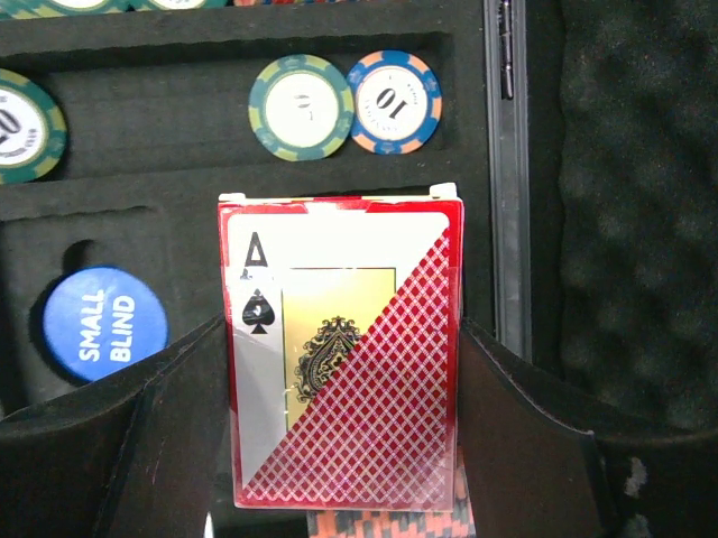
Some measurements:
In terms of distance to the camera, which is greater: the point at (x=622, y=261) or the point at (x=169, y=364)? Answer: The point at (x=622, y=261)
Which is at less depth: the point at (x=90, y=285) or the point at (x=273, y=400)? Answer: The point at (x=273, y=400)
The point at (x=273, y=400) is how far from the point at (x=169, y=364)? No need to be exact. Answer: 4 centimetres
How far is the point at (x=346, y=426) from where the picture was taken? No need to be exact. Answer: 14 centimetres
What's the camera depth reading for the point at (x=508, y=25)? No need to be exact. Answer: 17 centimetres
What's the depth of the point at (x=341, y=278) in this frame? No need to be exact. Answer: 13 centimetres
